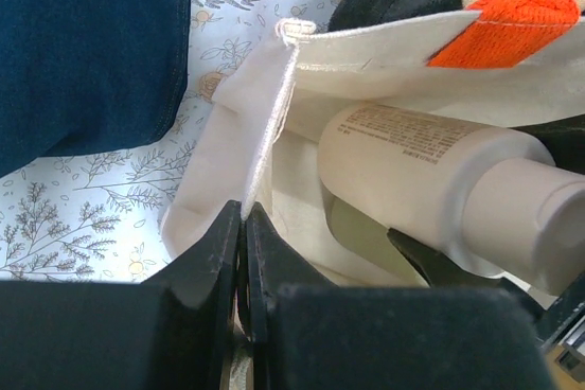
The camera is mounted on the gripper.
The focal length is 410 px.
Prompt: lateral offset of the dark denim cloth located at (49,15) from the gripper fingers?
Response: 0.135 meters to the left

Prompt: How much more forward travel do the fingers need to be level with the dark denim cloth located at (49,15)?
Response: 0.180 meters

